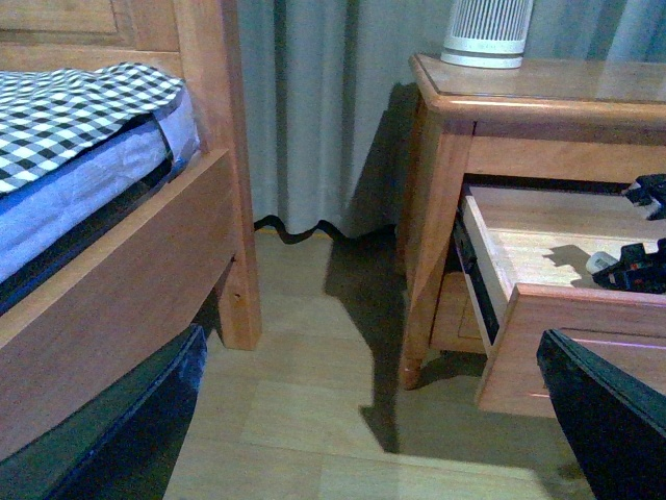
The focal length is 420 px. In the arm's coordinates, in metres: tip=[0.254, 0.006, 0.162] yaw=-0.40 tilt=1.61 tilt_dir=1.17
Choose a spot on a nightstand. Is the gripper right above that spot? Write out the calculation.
Nightstand: pixel (442, 208)
Where the gripper would land: below the image
Offset right in the image ≈ 0.133 m
Offset up in the image ≈ 0.402 m
Image right, in the arm's axes = (cos(yaw), sin(yaw)) = (cos(-0.40), sin(-0.40)) = (0.921, -0.389)
Image up, in the arm's axes = (-sin(yaw), cos(yaw)) = (0.389, 0.921)
Move = offset right × image right + offset up × image up = 0.133 × (0.921, -0.389) + 0.402 × (0.389, 0.921) = (0.279, 0.319) m
Goal = tip + move = (0.254, 0.006) + (0.279, 0.319) = (0.533, 0.325) m
Distance to move = √(0.279² + 0.319²) = 0.424 m
Lined up (within 0.02 m)? 0.424 ≥ 0.02, so no
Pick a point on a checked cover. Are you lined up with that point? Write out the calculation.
Checked cover: pixel (73, 115)
Where the gripper would land: below the image
Offset right in the image ≈ -0.234 m
Offset up in the image ≈ 0.293 m
Image right, in the arm's axes = (cos(yaw), sin(yaw)) = (cos(-0.40), sin(-0.40)) = (0.921, -0.389)
Image up, in the arm's axes = (-sin(yaw), cos(yaw)) = (0.389, 0.921)
Move = offset right × image right + offset up × image up = -0.234 × (0.921, -0.389) + 0.293 × (0.389, 0.921) = (-0.102, 0.361) m
Goal = tip + move = (0.254, 0.006) + (-0.102, 0.361) = (0.152, 0.367) m
Distance to move = √((-0.102)² + 0.361²) = 0.375 m
Lined up (within 0.02 m)? 0.375 ≥ 0.02, so no
